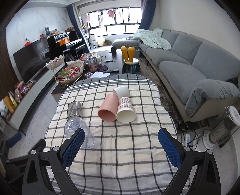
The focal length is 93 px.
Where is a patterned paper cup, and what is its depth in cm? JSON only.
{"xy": [126, 111], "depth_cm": 32.2}
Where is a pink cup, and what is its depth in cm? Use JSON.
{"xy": [109, 107], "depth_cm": 33.1}
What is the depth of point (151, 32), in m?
1.889
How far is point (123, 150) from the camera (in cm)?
28.3
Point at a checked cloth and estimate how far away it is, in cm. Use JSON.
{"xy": [120, 150], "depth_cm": 28.3}
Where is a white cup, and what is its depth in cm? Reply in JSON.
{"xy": [121, 91], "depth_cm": 40.1}
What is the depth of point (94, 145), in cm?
29.9
